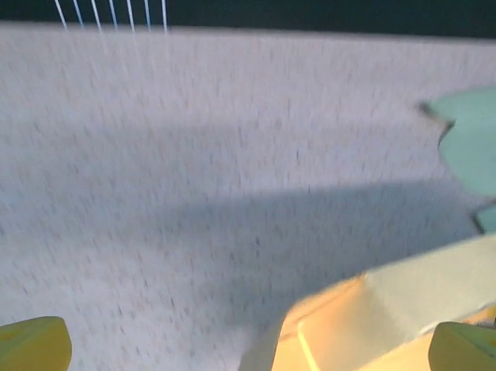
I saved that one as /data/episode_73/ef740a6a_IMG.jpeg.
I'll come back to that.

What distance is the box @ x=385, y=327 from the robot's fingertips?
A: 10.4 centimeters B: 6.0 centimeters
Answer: A
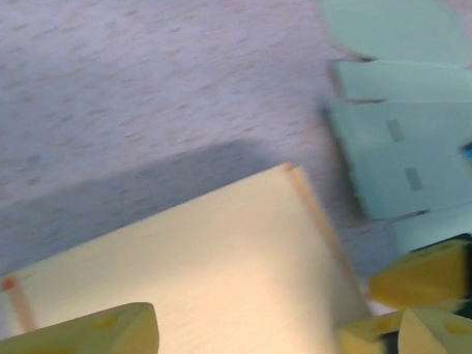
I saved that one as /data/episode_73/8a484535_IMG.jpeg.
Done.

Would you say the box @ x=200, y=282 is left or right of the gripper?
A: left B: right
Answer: A
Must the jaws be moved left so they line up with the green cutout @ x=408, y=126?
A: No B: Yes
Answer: A
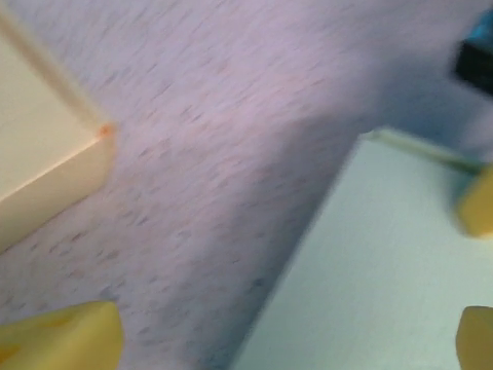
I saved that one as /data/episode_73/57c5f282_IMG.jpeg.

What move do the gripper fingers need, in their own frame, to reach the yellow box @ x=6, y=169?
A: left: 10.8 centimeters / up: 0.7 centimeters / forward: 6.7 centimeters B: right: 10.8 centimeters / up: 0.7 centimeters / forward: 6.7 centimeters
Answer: A
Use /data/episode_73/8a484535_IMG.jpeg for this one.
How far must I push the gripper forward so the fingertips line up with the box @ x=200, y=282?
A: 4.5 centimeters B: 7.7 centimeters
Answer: B
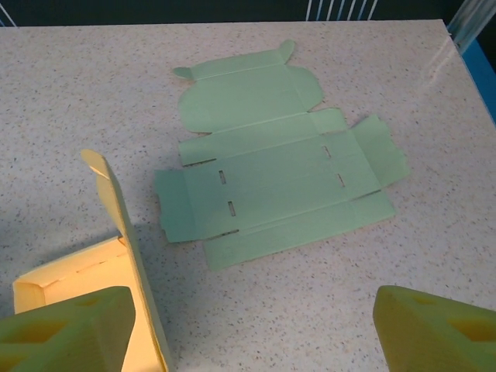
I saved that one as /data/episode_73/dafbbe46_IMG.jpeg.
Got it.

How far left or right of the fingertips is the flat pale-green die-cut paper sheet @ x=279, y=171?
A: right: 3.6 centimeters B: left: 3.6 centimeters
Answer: A
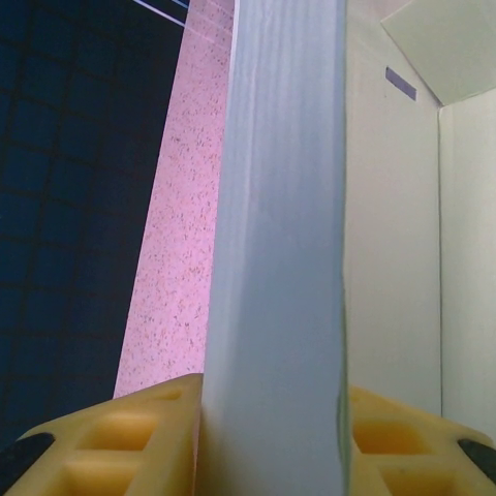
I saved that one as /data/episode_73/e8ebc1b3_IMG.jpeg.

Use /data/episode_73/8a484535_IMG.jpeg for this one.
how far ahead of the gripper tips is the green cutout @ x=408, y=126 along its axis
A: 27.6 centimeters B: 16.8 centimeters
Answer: A
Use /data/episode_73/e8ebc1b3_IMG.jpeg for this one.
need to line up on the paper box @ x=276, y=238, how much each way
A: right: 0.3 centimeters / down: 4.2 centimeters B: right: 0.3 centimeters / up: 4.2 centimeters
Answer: B
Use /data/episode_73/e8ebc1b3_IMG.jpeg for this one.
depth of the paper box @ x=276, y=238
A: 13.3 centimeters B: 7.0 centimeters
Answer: B
